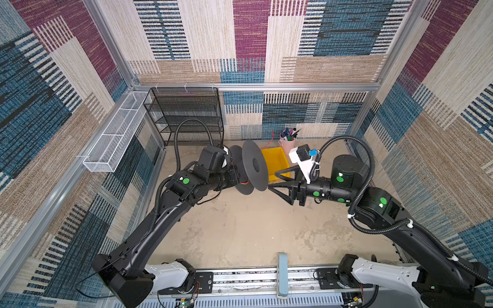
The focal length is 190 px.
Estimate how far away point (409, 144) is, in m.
0.812
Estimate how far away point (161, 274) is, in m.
0.512
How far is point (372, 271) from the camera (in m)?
0.580
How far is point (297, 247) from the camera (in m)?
0.832
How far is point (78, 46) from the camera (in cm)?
66.5
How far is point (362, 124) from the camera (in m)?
1.152
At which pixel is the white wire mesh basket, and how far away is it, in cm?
(105, 155), 71.5 cm
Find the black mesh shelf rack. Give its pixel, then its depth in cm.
(185, 114), 112.2 cm
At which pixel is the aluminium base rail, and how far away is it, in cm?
(254, 287), 73.6 cm
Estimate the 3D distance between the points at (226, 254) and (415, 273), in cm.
61.1
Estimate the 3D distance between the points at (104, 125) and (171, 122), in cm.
41.4
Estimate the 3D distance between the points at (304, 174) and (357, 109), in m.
0.874
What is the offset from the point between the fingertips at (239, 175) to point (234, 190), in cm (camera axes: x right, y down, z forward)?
-1.5, 5.2, -3.0
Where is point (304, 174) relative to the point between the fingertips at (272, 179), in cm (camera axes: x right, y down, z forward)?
7.1, -2.2, -7.4
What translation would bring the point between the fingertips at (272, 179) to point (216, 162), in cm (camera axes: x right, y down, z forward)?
-15.3, -5.1, -3.8
